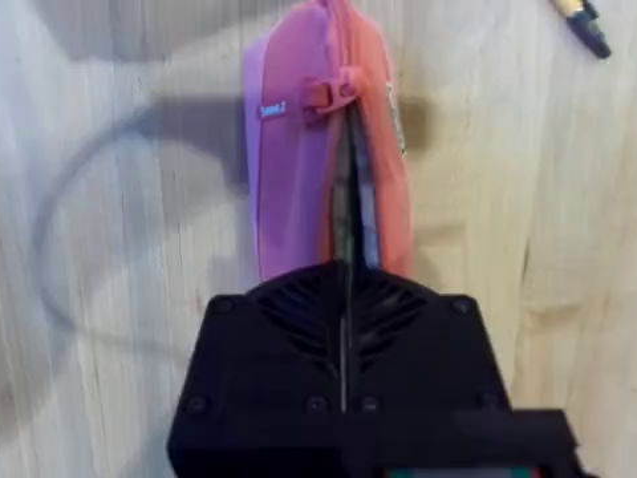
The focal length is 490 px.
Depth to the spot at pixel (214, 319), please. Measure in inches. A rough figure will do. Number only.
6
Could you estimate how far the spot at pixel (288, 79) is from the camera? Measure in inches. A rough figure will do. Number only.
9
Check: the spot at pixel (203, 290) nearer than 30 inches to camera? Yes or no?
yes
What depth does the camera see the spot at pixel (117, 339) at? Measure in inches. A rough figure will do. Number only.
12
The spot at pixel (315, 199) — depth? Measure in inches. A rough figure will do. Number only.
8
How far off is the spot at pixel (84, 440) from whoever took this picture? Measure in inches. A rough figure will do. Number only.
12
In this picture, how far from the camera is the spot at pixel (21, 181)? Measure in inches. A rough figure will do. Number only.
11
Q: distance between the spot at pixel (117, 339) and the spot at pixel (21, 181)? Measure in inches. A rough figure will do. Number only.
4
